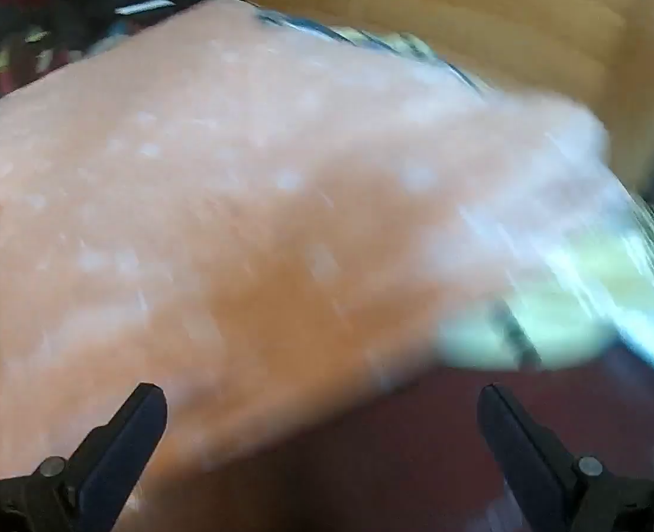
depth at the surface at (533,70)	55 centimetres
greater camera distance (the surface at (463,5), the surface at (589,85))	the surface at (463,5)
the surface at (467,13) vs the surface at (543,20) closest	the surface at (543,20)
